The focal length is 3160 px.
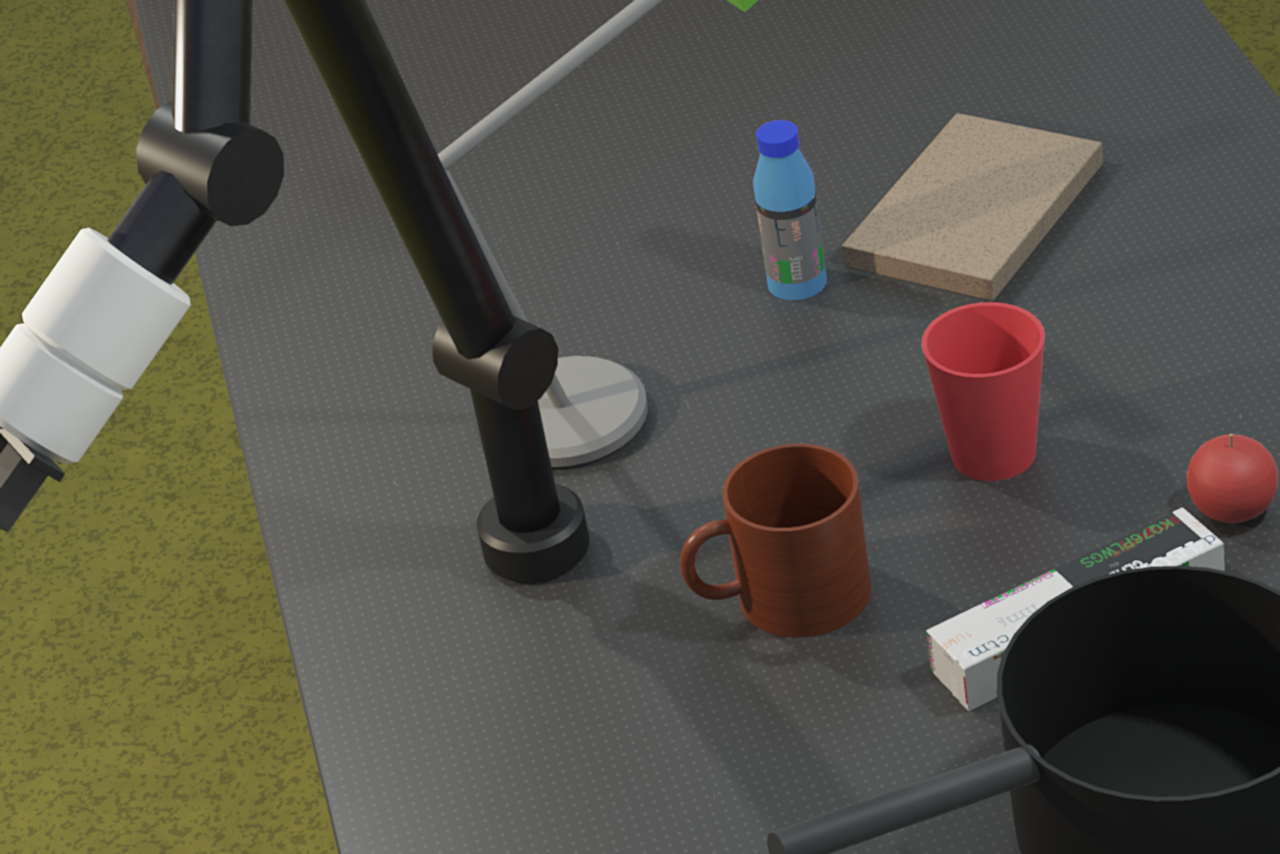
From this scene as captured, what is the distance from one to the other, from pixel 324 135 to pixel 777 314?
0.497 meters

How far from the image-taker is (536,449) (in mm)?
2128

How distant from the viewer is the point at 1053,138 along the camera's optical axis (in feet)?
8.116

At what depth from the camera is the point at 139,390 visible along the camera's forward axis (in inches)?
145.14

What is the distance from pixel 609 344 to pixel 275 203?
14.65 inches

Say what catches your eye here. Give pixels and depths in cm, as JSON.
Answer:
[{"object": "box", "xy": [973, 206], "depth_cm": 241.7}, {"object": "cup", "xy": [987, 386], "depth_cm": 212.6}]

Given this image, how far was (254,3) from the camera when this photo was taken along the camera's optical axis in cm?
286.1

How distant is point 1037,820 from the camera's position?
6.076 ft

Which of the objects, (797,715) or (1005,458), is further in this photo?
(1005,458)

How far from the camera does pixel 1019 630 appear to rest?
6.232ft

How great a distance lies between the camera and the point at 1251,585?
1.906 metres

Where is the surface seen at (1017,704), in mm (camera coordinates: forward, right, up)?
(1916, 229, -168)

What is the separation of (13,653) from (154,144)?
1.665 meters

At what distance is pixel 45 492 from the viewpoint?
3.559m

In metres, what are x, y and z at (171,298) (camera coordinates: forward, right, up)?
(1.767, -0.262, 0.072)

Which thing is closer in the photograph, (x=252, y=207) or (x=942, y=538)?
(x=252, y=207)

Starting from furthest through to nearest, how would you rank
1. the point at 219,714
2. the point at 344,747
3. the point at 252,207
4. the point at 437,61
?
1. the point at 219,714
2. the point at 437,61
3. the point at 344,747
4. the point at 252,207

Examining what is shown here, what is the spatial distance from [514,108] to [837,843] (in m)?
0.619
